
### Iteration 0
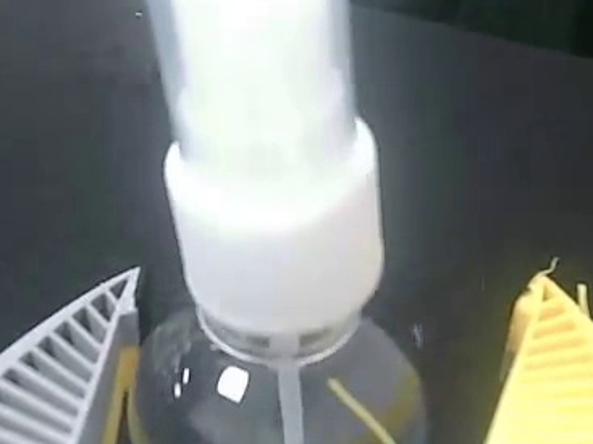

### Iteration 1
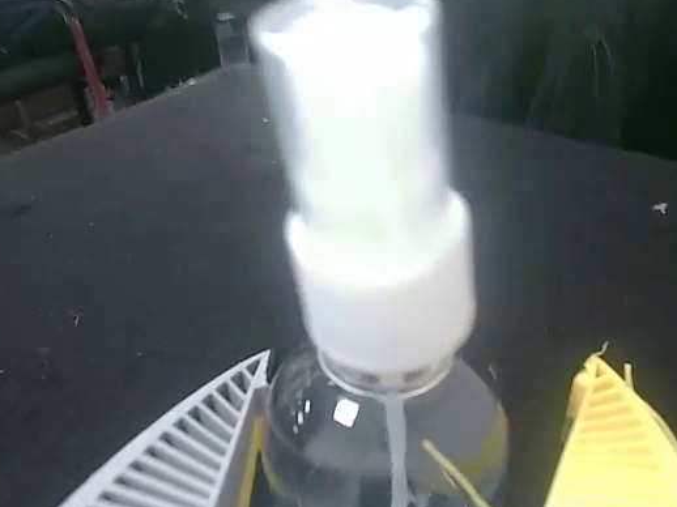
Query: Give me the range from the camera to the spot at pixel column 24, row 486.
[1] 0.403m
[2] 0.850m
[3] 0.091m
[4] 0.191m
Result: 4
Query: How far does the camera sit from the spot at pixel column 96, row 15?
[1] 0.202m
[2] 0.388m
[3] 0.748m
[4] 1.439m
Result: 4
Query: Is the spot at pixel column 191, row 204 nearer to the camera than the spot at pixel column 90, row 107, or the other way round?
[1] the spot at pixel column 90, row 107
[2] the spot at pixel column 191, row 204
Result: 2
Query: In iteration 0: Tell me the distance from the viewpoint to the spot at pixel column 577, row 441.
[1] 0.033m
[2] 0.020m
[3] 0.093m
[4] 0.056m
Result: 3
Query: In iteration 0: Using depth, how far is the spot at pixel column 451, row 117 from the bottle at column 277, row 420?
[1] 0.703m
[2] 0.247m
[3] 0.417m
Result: 2
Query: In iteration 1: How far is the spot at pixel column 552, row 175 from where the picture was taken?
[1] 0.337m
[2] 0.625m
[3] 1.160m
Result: 1
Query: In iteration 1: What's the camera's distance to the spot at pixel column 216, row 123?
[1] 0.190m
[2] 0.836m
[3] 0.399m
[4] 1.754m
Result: 3
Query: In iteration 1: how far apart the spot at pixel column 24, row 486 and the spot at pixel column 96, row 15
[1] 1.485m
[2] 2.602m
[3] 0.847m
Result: 1
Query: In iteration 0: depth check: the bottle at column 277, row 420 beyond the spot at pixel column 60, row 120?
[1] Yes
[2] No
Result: 2
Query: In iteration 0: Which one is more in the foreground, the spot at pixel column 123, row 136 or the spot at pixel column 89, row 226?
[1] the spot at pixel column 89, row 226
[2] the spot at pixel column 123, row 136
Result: 1
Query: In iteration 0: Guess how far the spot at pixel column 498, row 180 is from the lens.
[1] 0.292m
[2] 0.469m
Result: 1
